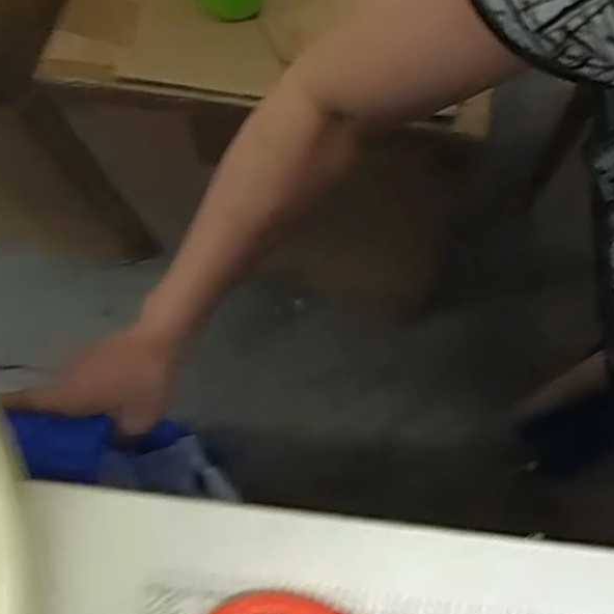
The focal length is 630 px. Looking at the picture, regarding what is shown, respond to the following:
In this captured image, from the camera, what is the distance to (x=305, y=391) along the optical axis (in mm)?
897

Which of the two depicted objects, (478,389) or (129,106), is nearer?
(129,106)

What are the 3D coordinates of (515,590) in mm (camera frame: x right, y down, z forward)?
(67, 91, 204)

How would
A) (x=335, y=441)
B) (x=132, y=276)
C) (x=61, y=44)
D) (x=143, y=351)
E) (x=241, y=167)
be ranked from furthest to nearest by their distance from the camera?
(x=132, y=276) → (x=335, y=441) → (x=61, y=44) → (x=143, y=351) → (x=241, y=167)

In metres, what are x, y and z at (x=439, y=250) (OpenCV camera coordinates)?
(0.172, -0.073, 0.799)

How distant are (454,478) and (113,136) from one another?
64.4cm

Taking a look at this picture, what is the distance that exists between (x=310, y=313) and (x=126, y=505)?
0.652 meters

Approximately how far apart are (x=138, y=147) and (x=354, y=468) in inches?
21.58

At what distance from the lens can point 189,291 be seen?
17.25 inches

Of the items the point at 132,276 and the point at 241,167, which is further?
the point at 132,276

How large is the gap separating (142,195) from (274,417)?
1.283 feet

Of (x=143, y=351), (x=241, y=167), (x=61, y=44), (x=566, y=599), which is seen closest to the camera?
(x=566, y=599)

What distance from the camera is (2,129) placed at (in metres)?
0.622

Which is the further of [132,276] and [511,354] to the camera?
[132,276]

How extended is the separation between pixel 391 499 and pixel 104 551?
2.432 feet

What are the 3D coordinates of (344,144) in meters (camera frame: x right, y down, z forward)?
(0.025, -0.105, 0.397)

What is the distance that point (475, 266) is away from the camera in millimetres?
813

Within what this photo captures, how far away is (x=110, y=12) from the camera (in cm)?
56.3

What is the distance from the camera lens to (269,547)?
0.215 metres

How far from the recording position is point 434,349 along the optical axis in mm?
891

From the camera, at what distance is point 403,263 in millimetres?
804

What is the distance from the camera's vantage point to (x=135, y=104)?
21.59 inches

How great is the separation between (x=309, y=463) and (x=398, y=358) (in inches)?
7.72
